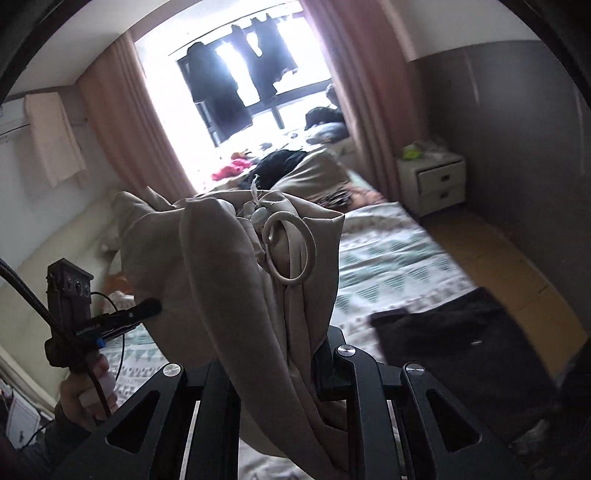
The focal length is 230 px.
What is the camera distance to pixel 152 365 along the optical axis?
66.5 cm

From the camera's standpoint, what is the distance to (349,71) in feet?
4.05

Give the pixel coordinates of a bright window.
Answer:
(247, 87)

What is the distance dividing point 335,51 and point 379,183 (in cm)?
103.9

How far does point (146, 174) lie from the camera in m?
1.41

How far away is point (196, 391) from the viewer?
2.64 inches

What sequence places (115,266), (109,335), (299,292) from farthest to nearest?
(115,266)
(109,335)
(299,292)

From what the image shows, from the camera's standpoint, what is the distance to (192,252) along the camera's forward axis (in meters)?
0.07

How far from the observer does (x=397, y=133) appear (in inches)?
58.81

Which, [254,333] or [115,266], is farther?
[115,266]

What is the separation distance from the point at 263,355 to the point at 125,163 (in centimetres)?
191.9

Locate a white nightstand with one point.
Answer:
(432, 181)

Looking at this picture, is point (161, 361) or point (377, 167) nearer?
point (161, 361)

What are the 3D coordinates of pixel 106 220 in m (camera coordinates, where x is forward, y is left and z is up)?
(1.407, 1.494, 0.216)

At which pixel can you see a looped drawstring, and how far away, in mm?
(292, 251), 102 mm

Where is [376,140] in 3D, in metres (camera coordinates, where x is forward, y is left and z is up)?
(1.460, -0.601, 0.770)

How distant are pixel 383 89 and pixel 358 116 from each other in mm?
372

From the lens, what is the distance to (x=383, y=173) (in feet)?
5.12

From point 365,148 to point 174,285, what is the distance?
62.88 inches

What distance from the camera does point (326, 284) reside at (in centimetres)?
9.9
